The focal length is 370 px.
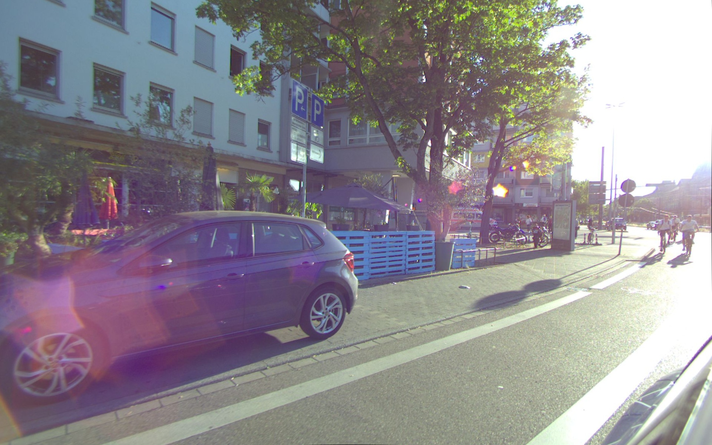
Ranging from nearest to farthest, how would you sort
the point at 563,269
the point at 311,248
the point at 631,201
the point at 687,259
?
the point at 311,248, the point at 563,269, the point at 687,259, the point at 631,201

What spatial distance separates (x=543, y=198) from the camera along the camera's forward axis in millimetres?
56506

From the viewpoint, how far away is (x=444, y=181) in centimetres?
993

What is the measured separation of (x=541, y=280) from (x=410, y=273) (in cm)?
326

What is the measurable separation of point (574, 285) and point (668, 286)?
2.07 metres

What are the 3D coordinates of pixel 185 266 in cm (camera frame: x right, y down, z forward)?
(-151, 42, 337)

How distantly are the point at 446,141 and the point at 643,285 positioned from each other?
5.64 meters

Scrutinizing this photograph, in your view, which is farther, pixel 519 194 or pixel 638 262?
pixel 519 194

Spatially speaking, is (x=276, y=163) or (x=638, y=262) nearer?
(x=638, y=262)

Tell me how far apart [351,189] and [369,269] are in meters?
2.25

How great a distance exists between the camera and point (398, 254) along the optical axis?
896 centimetres

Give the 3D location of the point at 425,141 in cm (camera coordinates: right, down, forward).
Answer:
(209, -206, 1028)

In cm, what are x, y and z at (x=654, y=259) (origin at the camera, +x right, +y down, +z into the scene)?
(1165, 154, 1416)

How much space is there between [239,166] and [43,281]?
1571cm

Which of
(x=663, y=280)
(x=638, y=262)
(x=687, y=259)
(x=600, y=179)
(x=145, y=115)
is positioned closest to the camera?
(x=145, y=115)

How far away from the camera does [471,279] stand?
28.4 ft

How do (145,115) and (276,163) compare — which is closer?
(145,115)

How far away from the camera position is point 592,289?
26.9 ft

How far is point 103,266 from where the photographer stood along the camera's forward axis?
10.5 feet

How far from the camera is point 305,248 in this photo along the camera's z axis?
4.38 metres

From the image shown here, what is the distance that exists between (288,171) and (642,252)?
17534mm

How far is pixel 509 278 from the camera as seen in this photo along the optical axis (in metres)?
9.04

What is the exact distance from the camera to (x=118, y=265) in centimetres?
314
